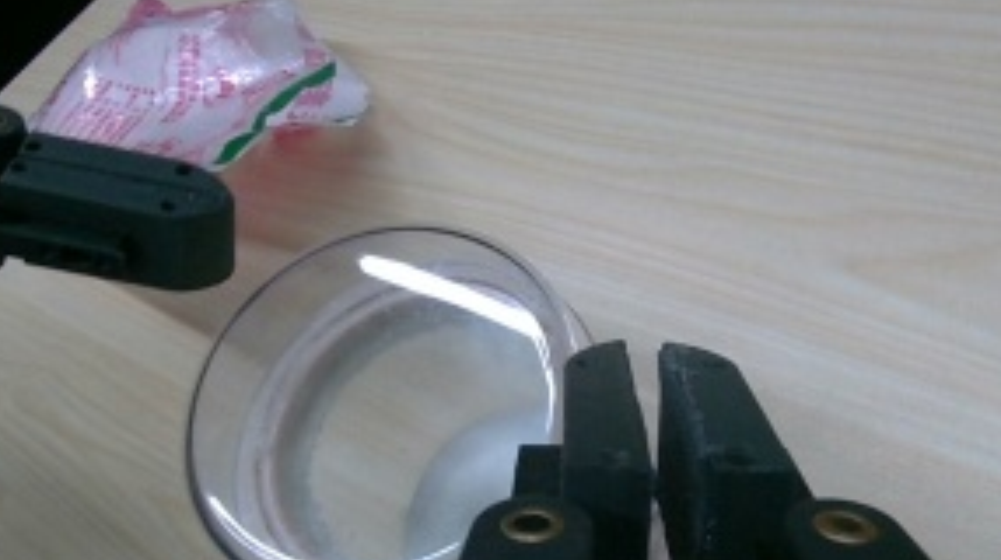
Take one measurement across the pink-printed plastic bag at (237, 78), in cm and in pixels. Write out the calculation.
True size: about 13.5 cm
Opposite edges: (63, 83), (354, 75)
Size in pixels = sqrt((354 - 63)^2 + (83 - 75)^2) = 291 px
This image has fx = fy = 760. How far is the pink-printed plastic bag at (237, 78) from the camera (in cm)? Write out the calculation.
Distance from the camera = focal length * true size / size in pixels = 760 * 13.5 / 291 = 35.3 cm
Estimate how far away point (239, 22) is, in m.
0.321
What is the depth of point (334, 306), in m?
0.162
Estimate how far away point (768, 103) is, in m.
0.293
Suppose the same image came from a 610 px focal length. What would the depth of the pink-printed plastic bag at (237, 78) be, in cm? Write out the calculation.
Distance from the camera = focal length * true size / size in pixels = 610 * 13.5 / 291 = 28.3 cm
